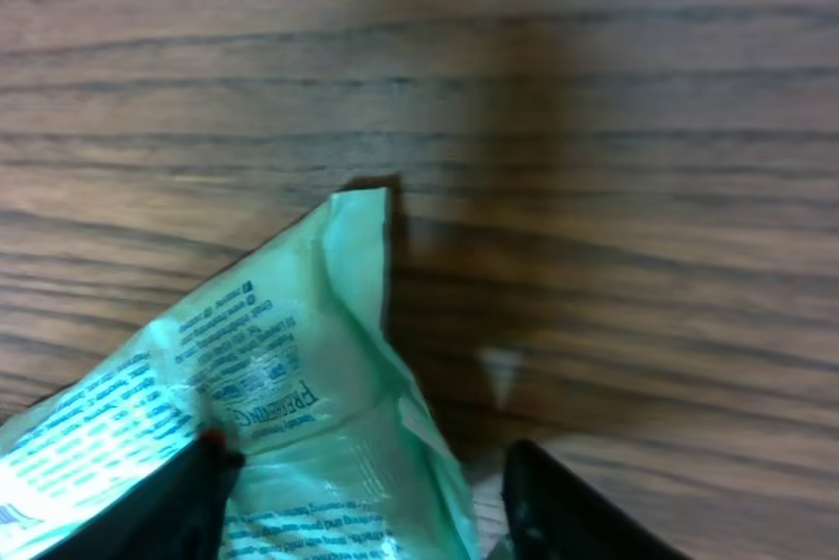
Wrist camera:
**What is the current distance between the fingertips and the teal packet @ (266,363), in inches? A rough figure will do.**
roughly 1 inch

